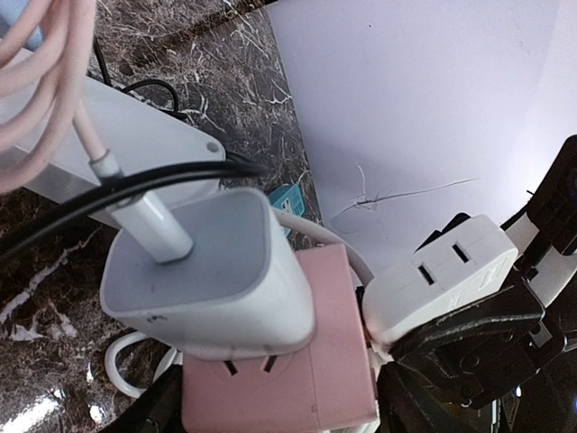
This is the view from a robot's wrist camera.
**Teleop check: in the wrist view, should I jog up or down to line up with the white plug seen at x=463, y=266, and how far? Tell me briefly.**
Around 4.3cm up, I think.

**How much lateral travel brings the tool tip in line with the white plug seen at x=463, y=266? Tell me briefly.**
It comes to 5.0cm right.

**How does the arm need to move the fingertips, in the gripper frame, to reach the white charger seen at x=233, y=301? Tell me briefly.**
1.1cm left, 5.2cm up and 2.1cm back, gripper frame.

